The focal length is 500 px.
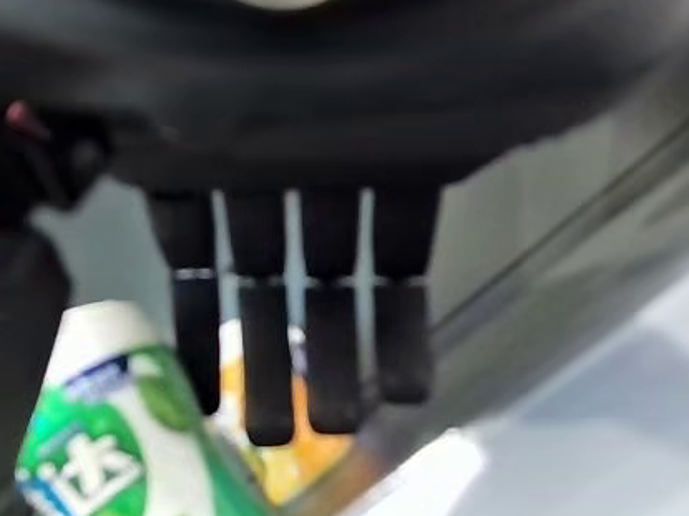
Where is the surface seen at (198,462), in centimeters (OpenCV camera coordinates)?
(-2.8, 4.0, 9.3)

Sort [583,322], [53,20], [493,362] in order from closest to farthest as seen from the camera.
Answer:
[53,20]
[583,322]
[493,362]

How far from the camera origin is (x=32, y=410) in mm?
64

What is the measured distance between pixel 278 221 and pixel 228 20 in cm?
6.9

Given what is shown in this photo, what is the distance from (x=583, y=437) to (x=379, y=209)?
6.1 cm

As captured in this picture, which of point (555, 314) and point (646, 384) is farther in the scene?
point (555, 314)

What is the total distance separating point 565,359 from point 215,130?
49mm

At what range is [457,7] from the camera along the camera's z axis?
0.050m

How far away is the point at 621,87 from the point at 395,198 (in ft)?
0.164

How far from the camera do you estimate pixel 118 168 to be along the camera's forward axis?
0.067 metres

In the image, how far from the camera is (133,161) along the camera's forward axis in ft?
0.214

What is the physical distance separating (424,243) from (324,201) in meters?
0.025

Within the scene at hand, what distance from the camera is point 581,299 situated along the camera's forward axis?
10.9cm

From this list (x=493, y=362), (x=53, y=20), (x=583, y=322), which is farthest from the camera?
(x=493, y=362)

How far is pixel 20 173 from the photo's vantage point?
59mm

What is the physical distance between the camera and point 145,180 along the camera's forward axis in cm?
6.9

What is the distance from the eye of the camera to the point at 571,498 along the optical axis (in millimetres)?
61

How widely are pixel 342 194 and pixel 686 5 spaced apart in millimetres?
63

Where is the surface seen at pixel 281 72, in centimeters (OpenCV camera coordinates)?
(-0.6, -1.8, 5.1)

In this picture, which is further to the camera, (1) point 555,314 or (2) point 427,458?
(1) point 555,314

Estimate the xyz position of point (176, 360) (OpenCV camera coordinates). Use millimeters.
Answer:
(-38, 23, 109)

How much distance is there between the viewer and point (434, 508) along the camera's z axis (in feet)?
0.209
